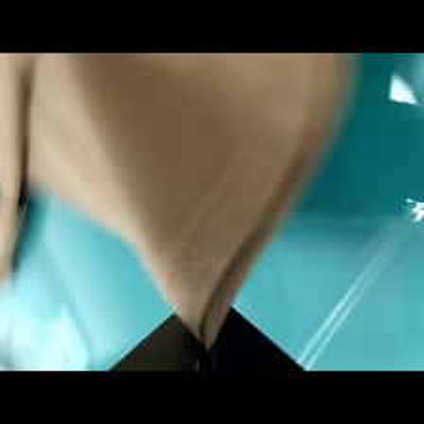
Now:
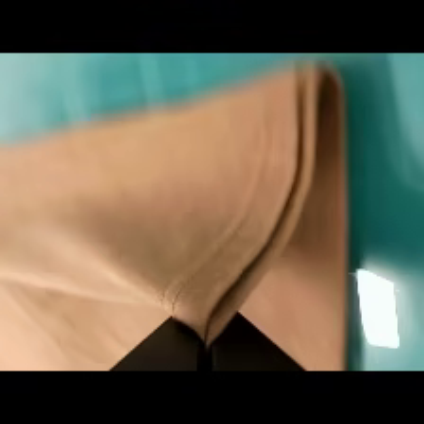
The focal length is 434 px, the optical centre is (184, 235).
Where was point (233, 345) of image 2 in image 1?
on the gripper
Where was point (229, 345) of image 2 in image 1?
on the gripper
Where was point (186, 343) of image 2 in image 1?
on the gripper
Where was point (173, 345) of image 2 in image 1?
on the gripper
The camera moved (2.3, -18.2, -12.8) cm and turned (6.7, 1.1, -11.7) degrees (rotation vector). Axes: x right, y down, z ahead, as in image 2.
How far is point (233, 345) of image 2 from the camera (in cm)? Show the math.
Match in image 1: it moves with the camera, so can't triangulate
Depth: about 14.0 cm
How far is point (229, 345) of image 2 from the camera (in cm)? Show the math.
Match in image 1: it moves with the camera, so can't triangulate
Depth: about 14.1 cm
